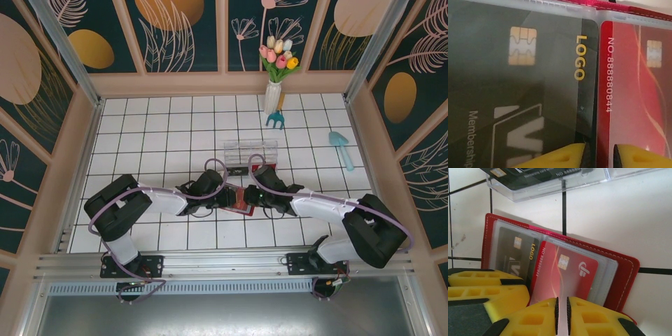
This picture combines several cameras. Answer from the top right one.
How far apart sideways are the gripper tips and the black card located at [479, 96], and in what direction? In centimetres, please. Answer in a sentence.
To be in line with the black card located at [479, 96], the fingertips should slide 3.2 centimetres to the left.
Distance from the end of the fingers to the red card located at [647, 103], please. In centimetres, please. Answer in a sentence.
The separation between the fingertips and the red card located at [647, 103] measures 2.8 centimetres.
